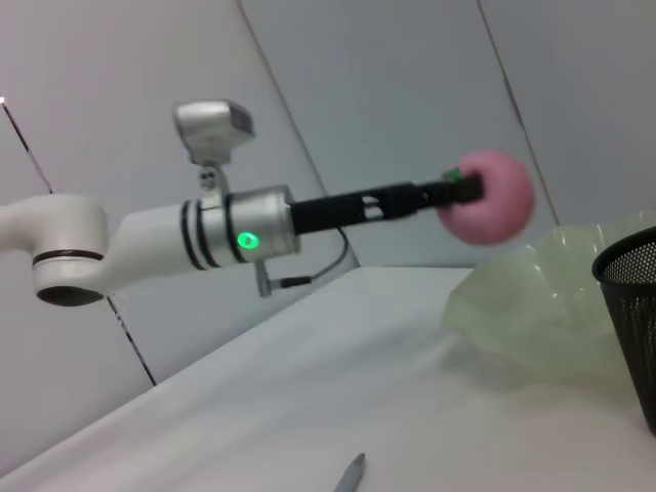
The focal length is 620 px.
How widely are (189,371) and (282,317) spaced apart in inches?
5.91

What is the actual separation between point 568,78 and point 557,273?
0.568 feet

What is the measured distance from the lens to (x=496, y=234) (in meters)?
0.446

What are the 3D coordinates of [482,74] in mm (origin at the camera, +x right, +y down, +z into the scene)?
(148, -175, 629)

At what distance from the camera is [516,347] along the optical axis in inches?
17.15

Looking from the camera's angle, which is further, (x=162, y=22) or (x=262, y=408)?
(x=162, y=22)

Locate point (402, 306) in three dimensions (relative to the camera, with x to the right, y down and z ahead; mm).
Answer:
(80, 71, 737)

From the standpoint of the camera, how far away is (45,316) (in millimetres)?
795

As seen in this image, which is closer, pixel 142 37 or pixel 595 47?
pixel 595 47

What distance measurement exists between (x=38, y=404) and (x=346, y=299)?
415 mm

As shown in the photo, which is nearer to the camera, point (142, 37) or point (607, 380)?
point (607, 380)

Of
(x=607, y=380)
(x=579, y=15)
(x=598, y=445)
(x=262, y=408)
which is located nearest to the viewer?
(x=598, y=445)

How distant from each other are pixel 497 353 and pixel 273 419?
0.251 meters

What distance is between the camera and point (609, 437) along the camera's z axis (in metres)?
0.378

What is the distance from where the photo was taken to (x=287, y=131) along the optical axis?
0.961 m

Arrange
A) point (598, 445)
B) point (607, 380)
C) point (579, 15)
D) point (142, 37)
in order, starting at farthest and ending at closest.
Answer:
point (142, 37) → point (579, 15) → point (607, 380) → point (598, 445)

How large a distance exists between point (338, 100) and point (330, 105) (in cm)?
2.4

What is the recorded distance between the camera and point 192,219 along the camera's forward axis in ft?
1.516

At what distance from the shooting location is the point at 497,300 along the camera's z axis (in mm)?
550

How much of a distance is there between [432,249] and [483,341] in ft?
1.278

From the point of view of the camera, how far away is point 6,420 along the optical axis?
769 mm

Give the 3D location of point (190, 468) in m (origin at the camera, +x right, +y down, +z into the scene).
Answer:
(-0.132, 0.202, 0.570)

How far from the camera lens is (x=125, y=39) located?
2.760 feet
